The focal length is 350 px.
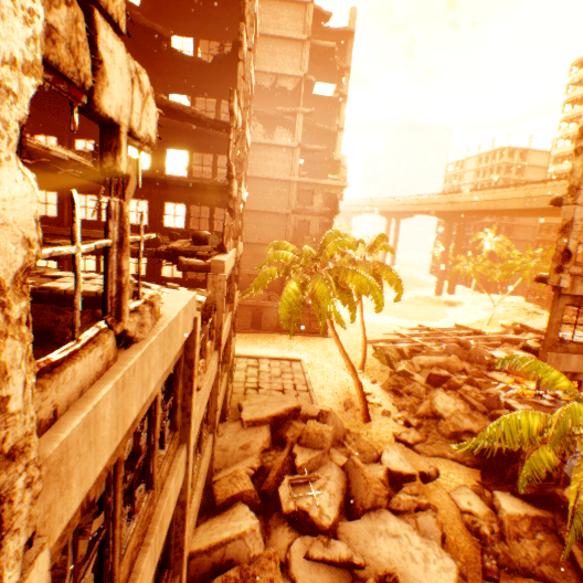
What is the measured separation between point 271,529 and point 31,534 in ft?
37.9

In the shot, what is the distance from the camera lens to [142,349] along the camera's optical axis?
3.79m

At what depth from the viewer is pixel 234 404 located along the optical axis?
2109cm

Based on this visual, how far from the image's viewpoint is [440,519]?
1417 cm

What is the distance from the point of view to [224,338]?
45.8 ft

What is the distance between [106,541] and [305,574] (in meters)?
8.84

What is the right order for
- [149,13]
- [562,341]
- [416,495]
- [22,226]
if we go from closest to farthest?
[22,226], [562,341], [416,495], [149,13]

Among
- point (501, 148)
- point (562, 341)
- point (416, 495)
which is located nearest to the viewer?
point (562, 341)

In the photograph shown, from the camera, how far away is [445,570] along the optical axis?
12.0 m

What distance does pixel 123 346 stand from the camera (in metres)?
3.57

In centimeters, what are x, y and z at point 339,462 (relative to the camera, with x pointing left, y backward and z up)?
(-200, -1508, -705)

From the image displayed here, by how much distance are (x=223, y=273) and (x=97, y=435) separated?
29.7ft

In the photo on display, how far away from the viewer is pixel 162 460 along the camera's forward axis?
5989 mm

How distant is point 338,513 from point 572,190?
46.4ft

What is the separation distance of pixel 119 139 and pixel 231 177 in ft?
34.8

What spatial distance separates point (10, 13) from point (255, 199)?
3337cm

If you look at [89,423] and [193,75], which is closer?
[89,423]

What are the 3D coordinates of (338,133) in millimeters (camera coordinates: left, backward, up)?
(-5080, -37442, 17259)

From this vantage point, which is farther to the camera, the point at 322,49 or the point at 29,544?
the point at 322,49

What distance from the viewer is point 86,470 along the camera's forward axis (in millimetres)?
2689

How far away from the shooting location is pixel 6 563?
1799 millimetres

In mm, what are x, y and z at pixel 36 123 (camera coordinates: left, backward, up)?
(13904, -18878, 9236)
